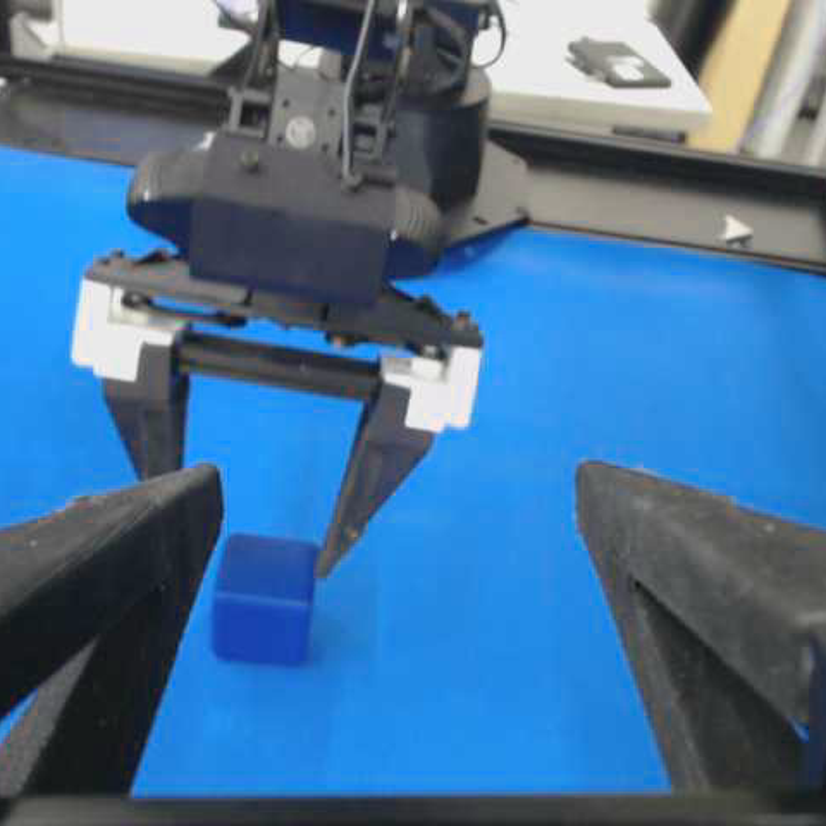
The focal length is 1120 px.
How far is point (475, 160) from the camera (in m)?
0.774
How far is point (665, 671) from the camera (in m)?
0.125
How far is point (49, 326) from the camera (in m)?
0.623
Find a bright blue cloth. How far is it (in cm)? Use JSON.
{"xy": [467, 671], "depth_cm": 48.6}
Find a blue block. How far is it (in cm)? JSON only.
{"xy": [269, 575], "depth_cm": 44.8}
